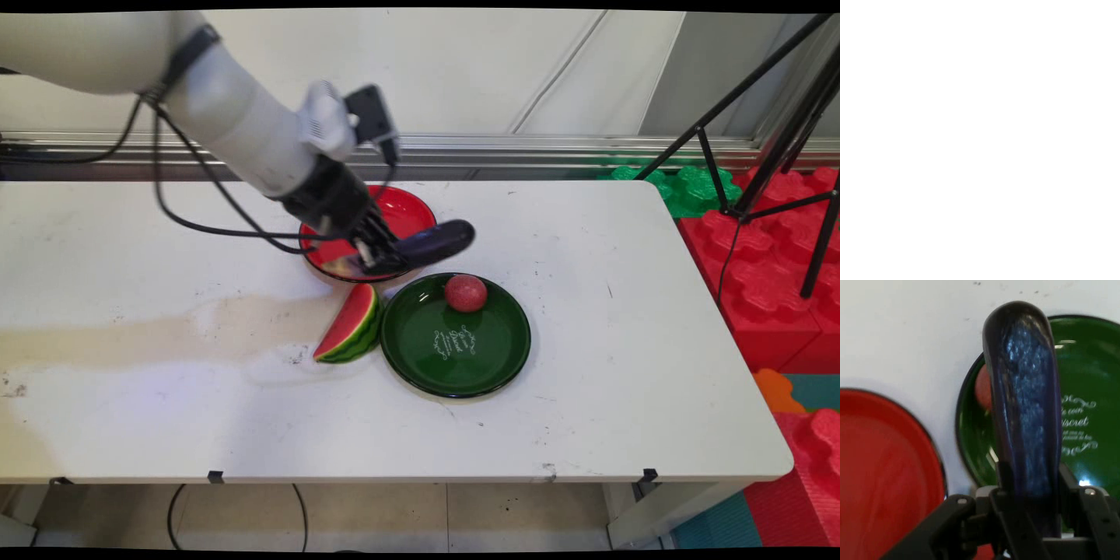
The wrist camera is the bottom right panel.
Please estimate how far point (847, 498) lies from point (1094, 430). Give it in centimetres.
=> 27.4 cm
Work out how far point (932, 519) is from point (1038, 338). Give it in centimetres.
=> 9.5 cm
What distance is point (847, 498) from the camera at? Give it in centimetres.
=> 38.6 cm
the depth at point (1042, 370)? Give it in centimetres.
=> 16.5 cm
